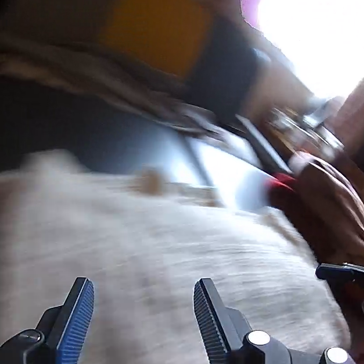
what depth is the cream knitted sweater at [150, 278] at
Round it.
21 cm

From this vantage point, how far off is the surface at [83, 295]? Round it.
10 cm

From the camera, how far is the surface at [40, 337]? Round it.
7 cm

How far is the surface at [309, 94] to the surface at [212, 30]? Round it.
107 cm

